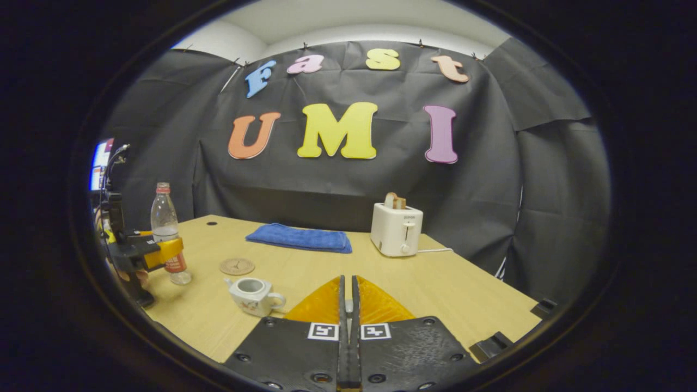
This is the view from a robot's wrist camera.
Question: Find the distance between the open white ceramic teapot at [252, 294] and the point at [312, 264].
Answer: About 268mm.

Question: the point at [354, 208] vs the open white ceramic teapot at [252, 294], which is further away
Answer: Probably the point at [354, 208].

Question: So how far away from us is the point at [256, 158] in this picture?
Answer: 808mm.

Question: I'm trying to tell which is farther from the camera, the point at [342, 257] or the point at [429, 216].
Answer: It's the point at [429, 216].

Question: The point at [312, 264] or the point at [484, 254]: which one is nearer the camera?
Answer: The point at [312, 264] is in front.

